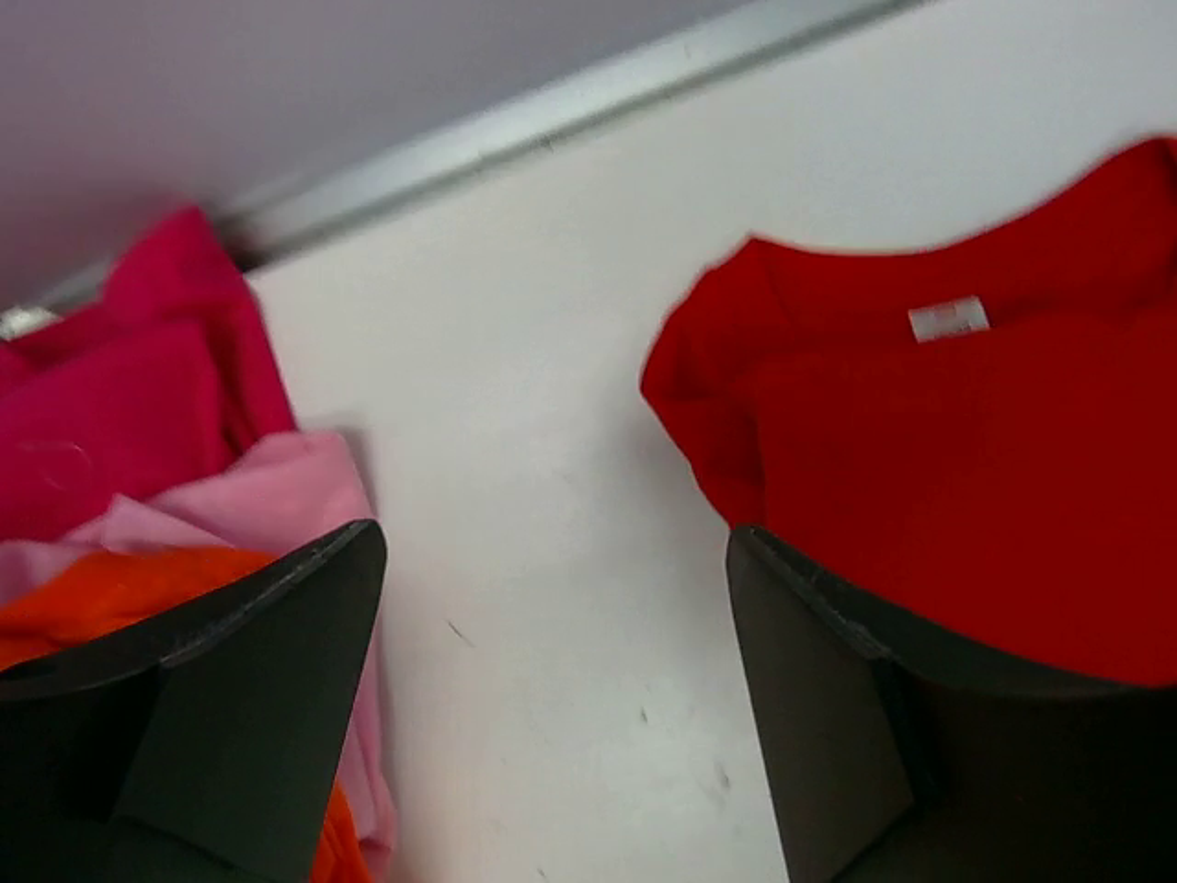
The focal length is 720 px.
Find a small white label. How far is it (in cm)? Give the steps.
Pixel: (959, 317)
Opposite edges: (913, 327), (985, 312)
Span in pixels = √((985 − 913)² + (327 − 312)²) = 74 px
Real span ≈ 2.8 cm
Depth = focal length × real span ÷ span in pixels = 720 × 2.8 ÷ 74 = 27.2 cm
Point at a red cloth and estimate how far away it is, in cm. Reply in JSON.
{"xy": [982, 477], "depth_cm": 27.0}
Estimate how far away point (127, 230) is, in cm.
32.5
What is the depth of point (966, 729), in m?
0.058
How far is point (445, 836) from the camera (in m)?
0.336
